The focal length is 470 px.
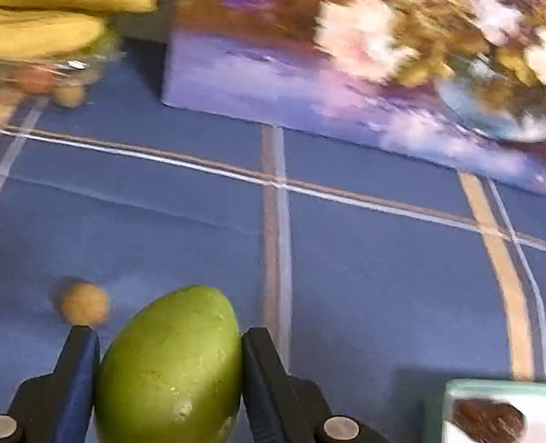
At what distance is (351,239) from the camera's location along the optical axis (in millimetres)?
347

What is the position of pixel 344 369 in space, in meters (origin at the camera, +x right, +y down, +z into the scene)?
(0.048, 0.092, 0.283)

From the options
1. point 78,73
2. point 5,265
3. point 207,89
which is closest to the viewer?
point 5,265

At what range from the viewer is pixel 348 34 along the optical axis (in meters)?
0.355

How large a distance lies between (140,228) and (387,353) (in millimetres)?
184

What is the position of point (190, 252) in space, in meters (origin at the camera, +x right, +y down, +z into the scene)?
(-0.053, 0.020, 0.299)

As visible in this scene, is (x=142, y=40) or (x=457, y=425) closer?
(x=457, y=425)

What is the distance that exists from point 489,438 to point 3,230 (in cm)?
34.9

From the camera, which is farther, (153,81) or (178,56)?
(153,81)

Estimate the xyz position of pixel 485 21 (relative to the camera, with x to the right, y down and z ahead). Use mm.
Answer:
(193, -166, 352)

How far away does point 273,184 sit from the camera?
358mm

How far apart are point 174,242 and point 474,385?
22.0cm

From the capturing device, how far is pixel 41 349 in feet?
0.757

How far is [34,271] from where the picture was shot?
0.256 metres

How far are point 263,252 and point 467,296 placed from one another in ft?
0.555

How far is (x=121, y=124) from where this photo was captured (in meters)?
0.353

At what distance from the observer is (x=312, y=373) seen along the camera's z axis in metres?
0.275

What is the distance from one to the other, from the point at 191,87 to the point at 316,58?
10.7cm

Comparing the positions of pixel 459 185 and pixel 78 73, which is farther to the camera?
pixel 459 185

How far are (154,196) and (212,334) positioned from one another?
0.229 m

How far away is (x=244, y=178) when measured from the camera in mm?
352

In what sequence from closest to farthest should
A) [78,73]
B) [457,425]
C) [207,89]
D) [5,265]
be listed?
[5,265]
[457,425]
[78,73]
[207,89]

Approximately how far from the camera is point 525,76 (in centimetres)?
38.7
